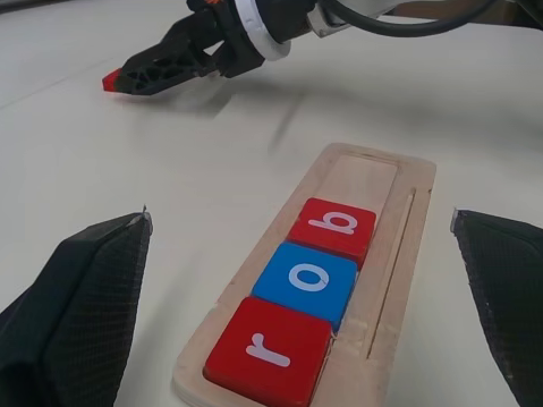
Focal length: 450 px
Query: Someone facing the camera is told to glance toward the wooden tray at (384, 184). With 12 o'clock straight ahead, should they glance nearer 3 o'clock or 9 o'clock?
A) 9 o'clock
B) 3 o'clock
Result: A
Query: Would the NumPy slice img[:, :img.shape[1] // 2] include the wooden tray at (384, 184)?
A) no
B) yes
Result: A
